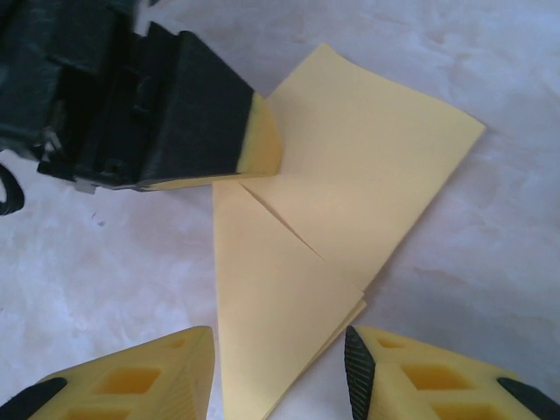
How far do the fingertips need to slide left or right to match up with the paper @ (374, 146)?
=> Right by 4.8 centimetres
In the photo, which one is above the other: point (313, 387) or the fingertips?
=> The fingertips
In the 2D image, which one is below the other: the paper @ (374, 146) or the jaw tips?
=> The jaw tips
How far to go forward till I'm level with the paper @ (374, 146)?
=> 10.4 centimetres
